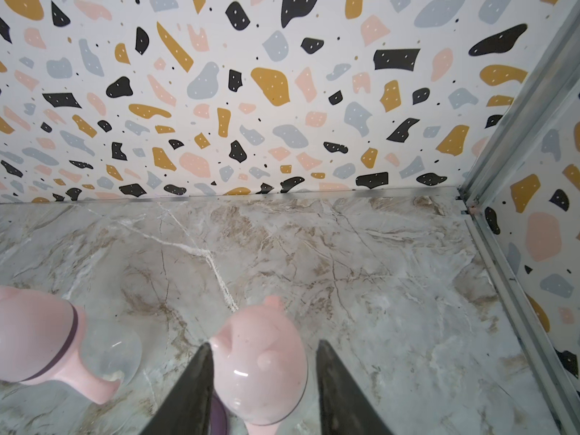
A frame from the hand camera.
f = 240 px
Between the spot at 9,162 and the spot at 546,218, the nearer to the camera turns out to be the spot at 546,218.
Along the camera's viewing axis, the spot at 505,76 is 34.0 cm out.
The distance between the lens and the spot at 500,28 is 30.2 cm.
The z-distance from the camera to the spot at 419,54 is 32.1 cm.
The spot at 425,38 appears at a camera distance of 30.9 cm.
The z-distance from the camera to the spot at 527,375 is 29.5 cm.
